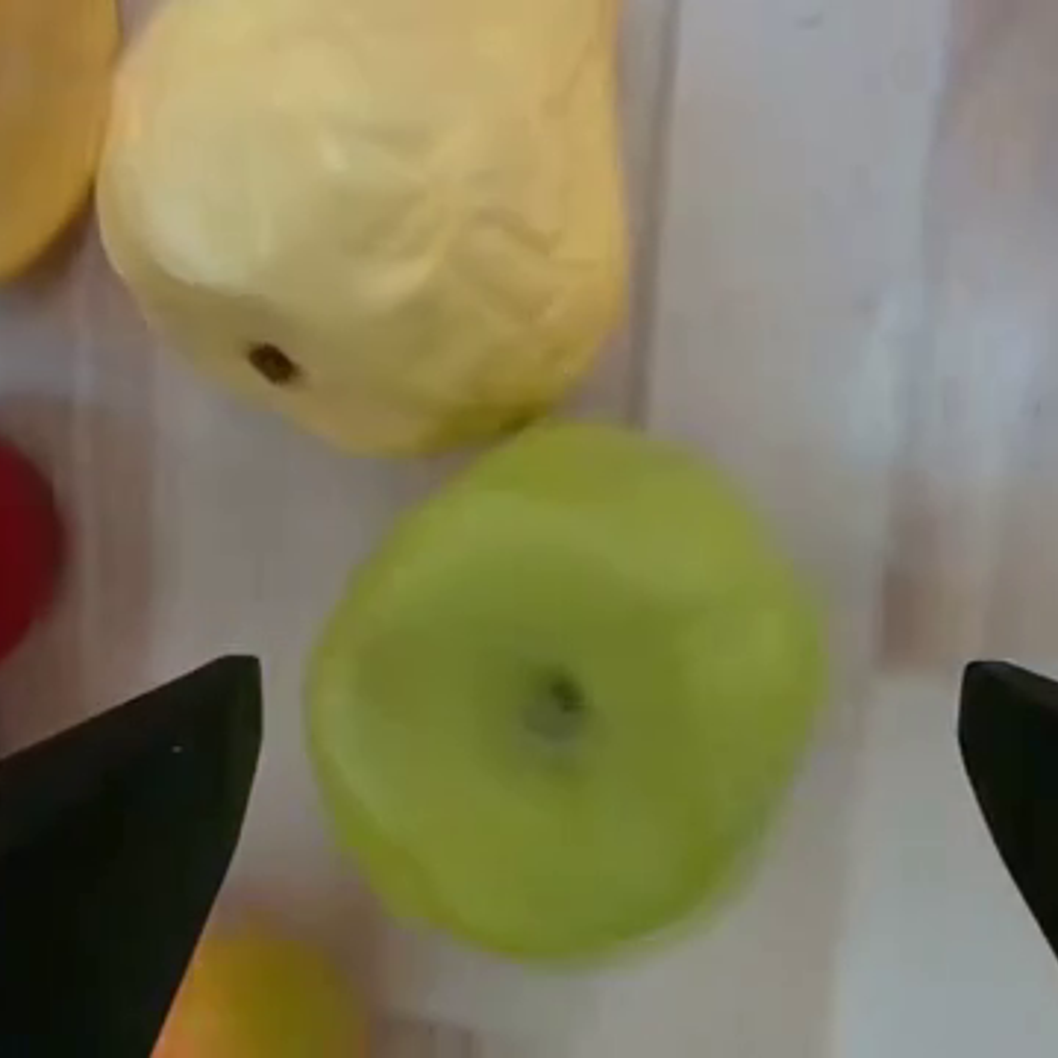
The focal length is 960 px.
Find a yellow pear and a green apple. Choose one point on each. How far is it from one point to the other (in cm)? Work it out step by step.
Yellow pear: at (362, 221), depth ≈ 11.3 cm
Green apple: at (527, 601), depth ≈ 11.4 cm
Gap in the image plane ≈ 4.9 cm
Depth gap = 11.4 − 11.3 = 0.1 cm
Straight-line distance = √(gap in the image plane² + depth gap²) = √(4.9² + 0.1²) = 4.9 cm
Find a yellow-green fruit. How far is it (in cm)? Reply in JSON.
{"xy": [265, 1003], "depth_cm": 15.5}
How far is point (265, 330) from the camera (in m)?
0.125
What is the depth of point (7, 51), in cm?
14.7
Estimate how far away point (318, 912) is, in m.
0.192
